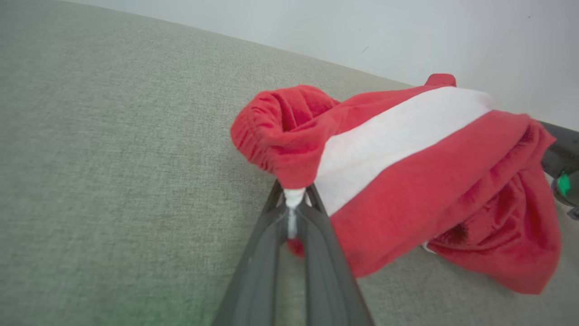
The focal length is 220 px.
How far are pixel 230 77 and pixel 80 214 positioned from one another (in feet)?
0.467

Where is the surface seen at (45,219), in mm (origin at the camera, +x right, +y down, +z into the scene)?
(-100, 26, 87)

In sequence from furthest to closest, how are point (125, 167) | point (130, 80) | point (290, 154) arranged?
point (130, 80) → point (125, 167) → point (290, 154)

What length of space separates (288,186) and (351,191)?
3.5 centimetres

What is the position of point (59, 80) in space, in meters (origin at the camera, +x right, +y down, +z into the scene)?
(-0.148, -0.050, 0.137)

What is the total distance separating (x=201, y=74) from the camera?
0.603 feet

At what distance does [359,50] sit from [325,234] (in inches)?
20.48

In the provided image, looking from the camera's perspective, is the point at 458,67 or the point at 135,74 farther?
the point at 458,67

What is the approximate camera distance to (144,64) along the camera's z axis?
17.3cm

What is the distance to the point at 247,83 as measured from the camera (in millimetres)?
193

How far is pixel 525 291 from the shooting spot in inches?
4.66

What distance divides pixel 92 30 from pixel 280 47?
33.6cm

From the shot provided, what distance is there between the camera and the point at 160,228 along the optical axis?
0.098 metres

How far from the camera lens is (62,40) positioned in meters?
0.168

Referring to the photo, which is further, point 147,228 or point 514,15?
point 514,15

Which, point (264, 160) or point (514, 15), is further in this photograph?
point (514, 15)

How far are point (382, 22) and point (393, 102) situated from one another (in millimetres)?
430

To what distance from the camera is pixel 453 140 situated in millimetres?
113

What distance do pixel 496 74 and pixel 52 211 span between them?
2.860 feet

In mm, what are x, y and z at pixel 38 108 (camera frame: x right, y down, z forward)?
(-141, -28, 119)

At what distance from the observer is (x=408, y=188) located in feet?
0.318

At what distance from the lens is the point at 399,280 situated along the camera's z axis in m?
0.115

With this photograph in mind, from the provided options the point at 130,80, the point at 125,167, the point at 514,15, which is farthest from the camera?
the point at 514,15
